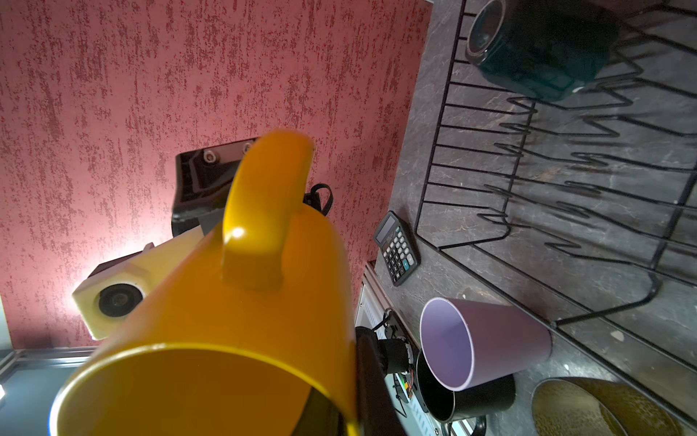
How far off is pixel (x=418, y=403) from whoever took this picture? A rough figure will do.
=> Approx. 48 centimetres.
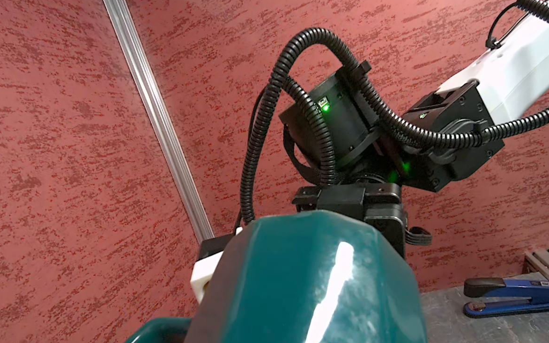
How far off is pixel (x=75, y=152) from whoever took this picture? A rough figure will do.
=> Approx. 57 centimetres.
